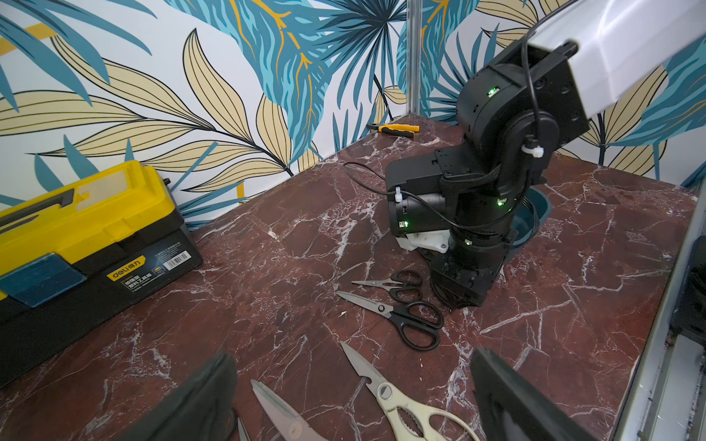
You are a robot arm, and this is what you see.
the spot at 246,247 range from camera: 522 mm
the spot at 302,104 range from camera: 677 mm
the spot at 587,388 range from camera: 284 mm
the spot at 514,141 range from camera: 172 mm
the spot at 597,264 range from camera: 390 mm
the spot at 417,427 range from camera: 280 mm
